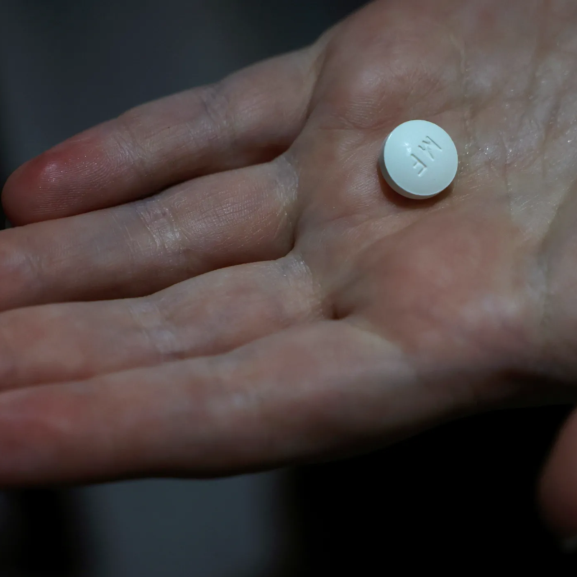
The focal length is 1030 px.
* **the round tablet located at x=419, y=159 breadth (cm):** 1
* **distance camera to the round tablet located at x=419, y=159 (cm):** 14
